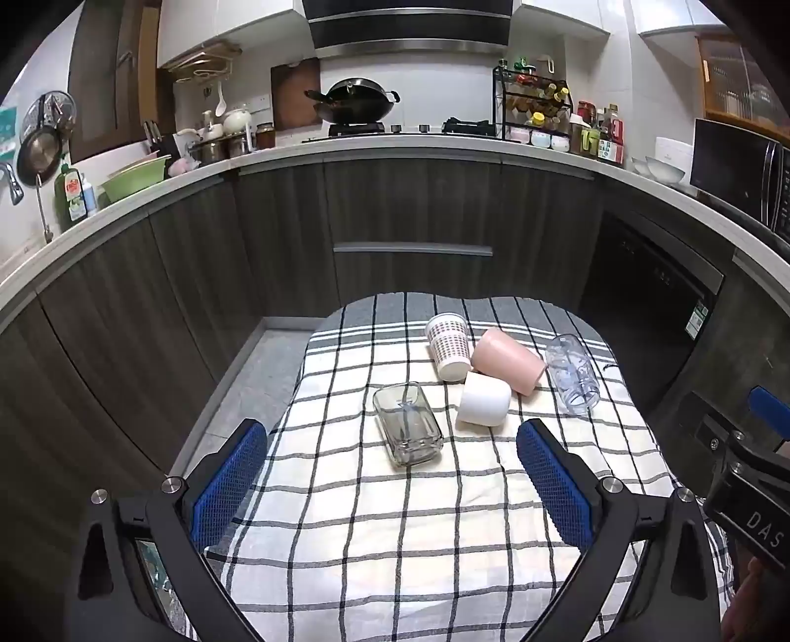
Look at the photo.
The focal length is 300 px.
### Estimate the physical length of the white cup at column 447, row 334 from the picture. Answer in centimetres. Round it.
11 cm

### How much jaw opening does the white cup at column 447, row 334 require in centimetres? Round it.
6 cm

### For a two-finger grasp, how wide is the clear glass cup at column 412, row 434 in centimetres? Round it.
6 cm

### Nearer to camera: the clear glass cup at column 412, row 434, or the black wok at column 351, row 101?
the clear glass cup

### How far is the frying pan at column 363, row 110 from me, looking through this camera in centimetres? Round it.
94 cm

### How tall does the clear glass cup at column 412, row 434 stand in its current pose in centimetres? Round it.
5 cm

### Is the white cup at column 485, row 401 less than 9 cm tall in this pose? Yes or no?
yes

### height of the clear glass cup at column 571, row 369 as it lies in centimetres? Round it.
7 cm

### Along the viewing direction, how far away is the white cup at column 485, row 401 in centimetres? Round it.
36 cm

